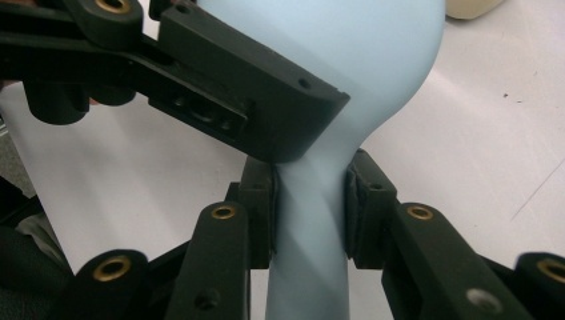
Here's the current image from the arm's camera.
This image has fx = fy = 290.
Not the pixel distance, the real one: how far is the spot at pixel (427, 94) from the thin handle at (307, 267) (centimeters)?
~17.4 cm
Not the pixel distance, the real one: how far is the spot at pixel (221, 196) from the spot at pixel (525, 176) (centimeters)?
~18.6 cm
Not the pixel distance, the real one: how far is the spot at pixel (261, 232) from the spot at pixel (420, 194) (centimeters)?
~13.3 cm
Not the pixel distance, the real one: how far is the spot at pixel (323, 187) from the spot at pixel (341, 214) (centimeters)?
~1.0 cm
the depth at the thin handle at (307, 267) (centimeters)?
~8.2 cm
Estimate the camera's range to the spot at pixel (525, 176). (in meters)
~0.175 m
